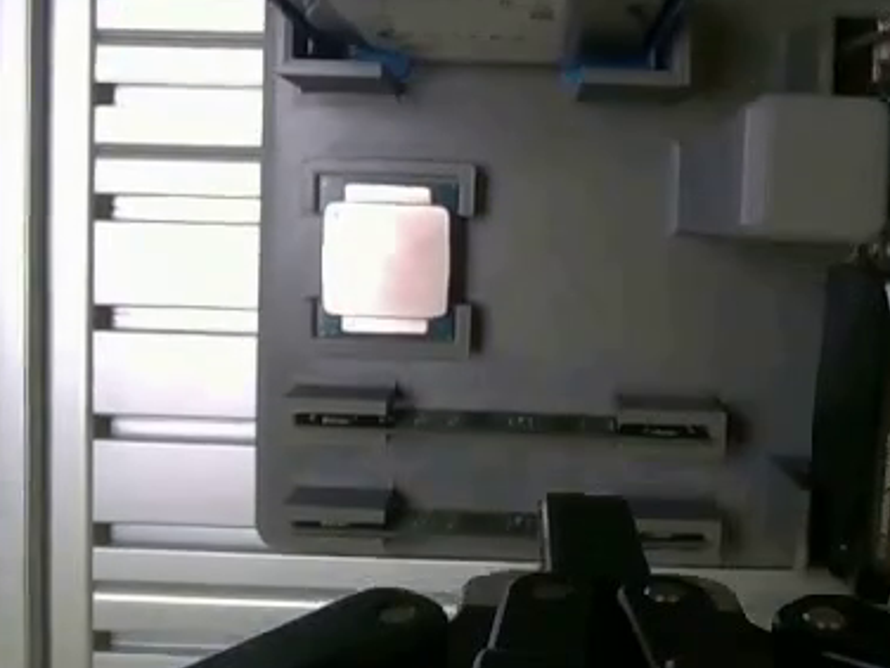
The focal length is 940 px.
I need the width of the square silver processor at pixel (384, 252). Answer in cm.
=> Approximately 4.1 cm.
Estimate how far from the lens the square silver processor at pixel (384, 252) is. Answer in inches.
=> Close to 12.1 in.
